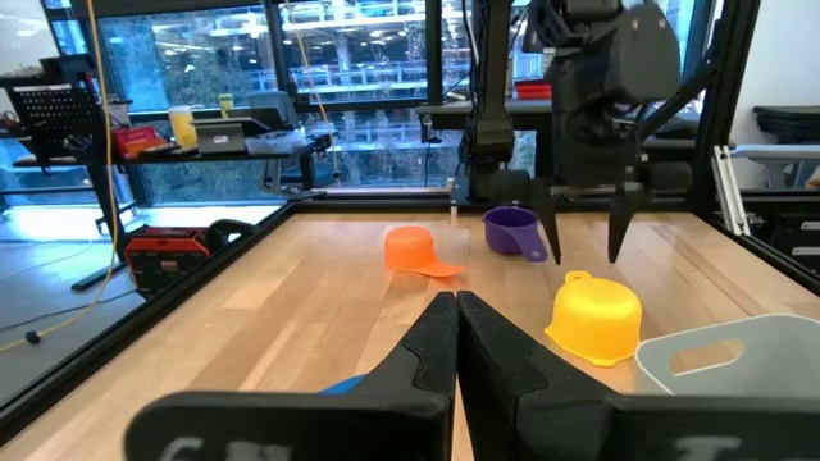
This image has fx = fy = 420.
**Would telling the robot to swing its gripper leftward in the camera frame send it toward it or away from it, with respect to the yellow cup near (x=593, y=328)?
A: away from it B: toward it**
A: away from it

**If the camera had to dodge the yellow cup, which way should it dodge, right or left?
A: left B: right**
A: left

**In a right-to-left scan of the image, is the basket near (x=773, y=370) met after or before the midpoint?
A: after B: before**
B: before

